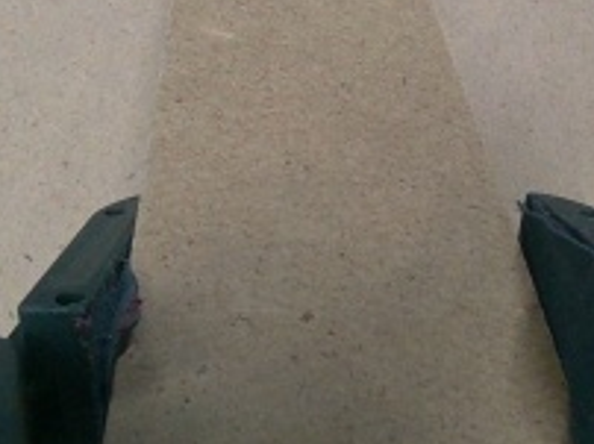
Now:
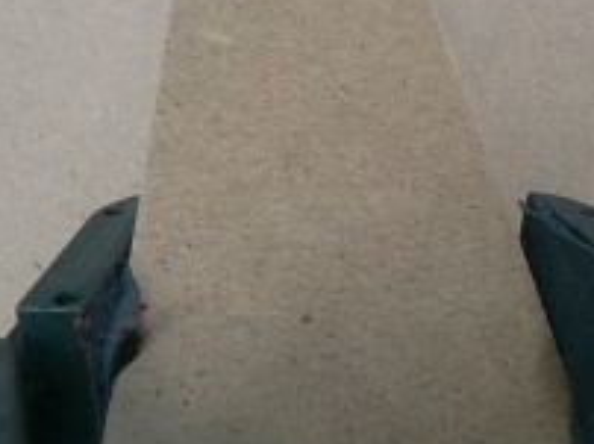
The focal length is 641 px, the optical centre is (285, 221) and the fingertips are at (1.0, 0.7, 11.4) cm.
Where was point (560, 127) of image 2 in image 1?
[564, 123]
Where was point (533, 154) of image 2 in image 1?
[538, 150]
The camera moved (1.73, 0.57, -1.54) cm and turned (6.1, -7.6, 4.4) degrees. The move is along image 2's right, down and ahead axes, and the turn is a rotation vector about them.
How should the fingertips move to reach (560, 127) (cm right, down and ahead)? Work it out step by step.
Same point in image 1: (564, 123)
Lens distortion: small
With the camera's turn undone = (564, 123) rotated by (-6.1, 7.6, -4.4) degrees = (661, 162)
Disparity in x = 661 − 560 = 101 px
Pixels from centre = 661 − 285 = 376 px
Depth = (focal length × move right − pixels from centre × move ahead) ÷ disparity = (641 × 1.73 − 376 × (-1.54)) ÷ 101 = (1108.93 − (-579.04)) ÷ 101 = 1687.97 ÷ 101 = 16.7 cm
Right of the camera = (x − centre x) × depth ÷ focal length = (560 − 285) × 16.7 ÷ 641 = 7.2 cm
Down from the camera = (y − centre y) × depth ÷ focal length = (127 − 221) × 16.7 ÷ 641 = -2.4 cm
Offset = (right, down, depth) − fingertips = (7.2, -2.4, 16.7) − (1.0, 0.7, 11.4) = (6.2, -3.1, 5.3) cm
Between the fingers? no
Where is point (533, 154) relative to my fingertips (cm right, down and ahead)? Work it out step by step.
Same point in image 1: (538, 150)
Lens distortion: small
With the camera's turn undone = (538, 150) rotated by (-6.1, 7.6, -4.4) degrees = (636, 193)
Disparity in x = 636 − 533 = 103 px
Pixels from centre = 636 − 285 = 351 px
Depth = (focal length × move right − pixels from centre × move ahead) ÷ disparity = (641 × 1.73 − 351 × (-1.54)) ÷ 103 = (1108.93 − (-540.54)) ÷ 103 = 1649.47 ÷ 103 = 16.0 cm
Right of the camera = (x − centre x) × depth ÷ focal length = (533 − 285) × 16.0 ÷ 641 = 6.2 cm
Down from the camera = (y − centre y) × depth ÷ focal length = (154 − 221) × 16.0 ÷ 641 = -1.7 cm
Offset = (right, down, depth) − fingertips = (6.2, -1.7, 16.0) − (1.0, 0.7, 11.4) = (5.2, -2.4, 4.6) cm
Between the fingers? no
